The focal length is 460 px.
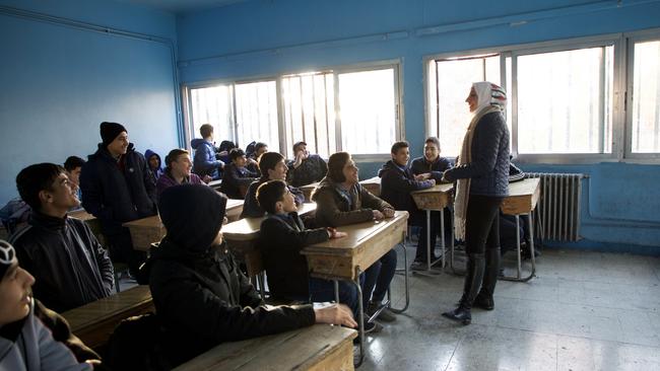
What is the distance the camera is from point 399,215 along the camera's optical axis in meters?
2.98

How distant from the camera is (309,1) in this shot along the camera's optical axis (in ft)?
19.9

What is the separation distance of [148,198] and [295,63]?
3.45 metres

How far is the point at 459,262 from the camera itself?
4.46 meters

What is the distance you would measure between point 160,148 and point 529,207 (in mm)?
5340

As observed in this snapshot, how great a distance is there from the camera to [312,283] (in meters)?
2.52

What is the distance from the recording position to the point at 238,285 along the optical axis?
62.6 inches

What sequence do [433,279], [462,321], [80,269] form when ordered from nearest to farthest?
[80,269] → [462,321] → [433,279]

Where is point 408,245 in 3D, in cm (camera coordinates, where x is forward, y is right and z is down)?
(517, 88, 67)

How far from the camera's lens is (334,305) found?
147 cm

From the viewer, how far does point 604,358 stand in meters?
2.51

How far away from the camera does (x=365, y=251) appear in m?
2.41

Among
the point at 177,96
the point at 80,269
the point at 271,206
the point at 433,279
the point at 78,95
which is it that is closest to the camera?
the point at 80,269

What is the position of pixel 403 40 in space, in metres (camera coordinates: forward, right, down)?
(5.51, 0.87, -1.73)

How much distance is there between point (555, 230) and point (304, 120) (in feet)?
11.3

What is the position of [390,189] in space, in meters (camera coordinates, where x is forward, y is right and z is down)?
(4.16, 0.54, 0.03)

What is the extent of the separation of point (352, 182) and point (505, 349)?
1.34 m

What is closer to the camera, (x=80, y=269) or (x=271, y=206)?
(x=80, y=269)

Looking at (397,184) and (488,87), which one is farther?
(397,184)

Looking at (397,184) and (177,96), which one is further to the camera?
(177,96)

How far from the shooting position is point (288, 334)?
4.46 feet

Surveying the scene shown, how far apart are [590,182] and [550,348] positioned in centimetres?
264

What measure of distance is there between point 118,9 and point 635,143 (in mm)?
6470
